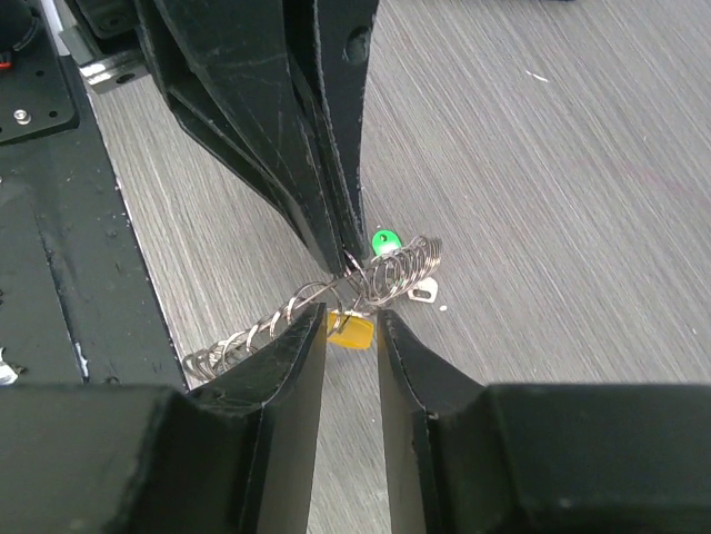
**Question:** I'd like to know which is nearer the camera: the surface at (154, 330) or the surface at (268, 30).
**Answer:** The surface at (268, 30)

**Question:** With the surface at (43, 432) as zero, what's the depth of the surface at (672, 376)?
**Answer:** 29.6 cm

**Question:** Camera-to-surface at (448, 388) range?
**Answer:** 8.0 cm

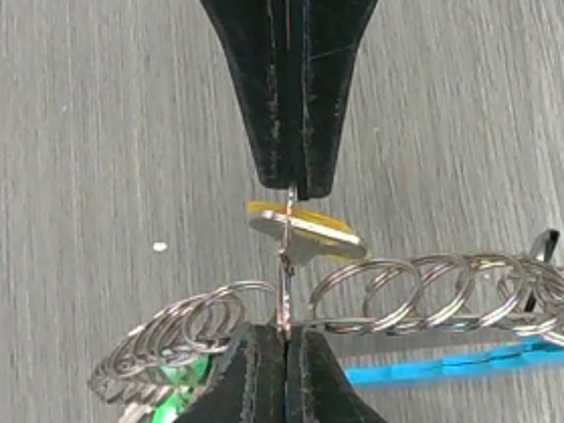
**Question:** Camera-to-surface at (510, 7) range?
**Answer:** 32.7 cm

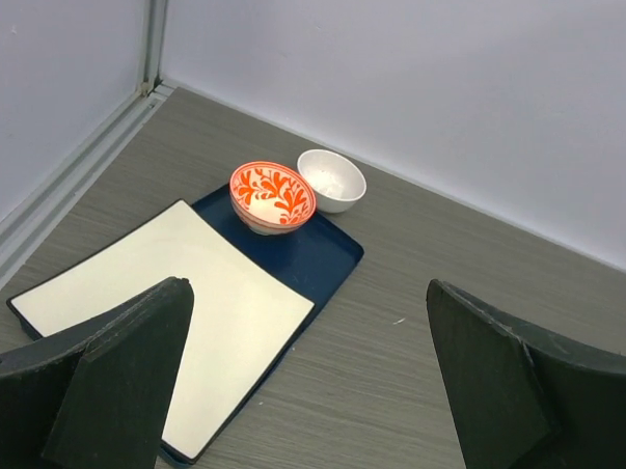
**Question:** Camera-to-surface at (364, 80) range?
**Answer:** 68.1 cm

